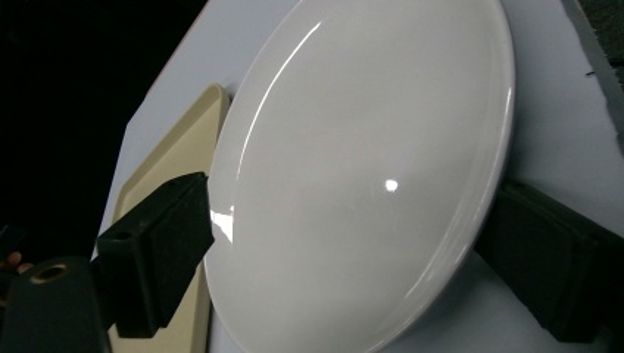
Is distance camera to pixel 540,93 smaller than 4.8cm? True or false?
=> False.
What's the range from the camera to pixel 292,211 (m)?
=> Roughly 0.172m.
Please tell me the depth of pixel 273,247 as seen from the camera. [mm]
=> Roughly 176mm.
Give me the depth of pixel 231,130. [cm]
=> Roughly 23.4cm.
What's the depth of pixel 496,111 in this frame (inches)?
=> Roughly 3.2in.
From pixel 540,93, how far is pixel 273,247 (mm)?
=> Roughly 137mm.
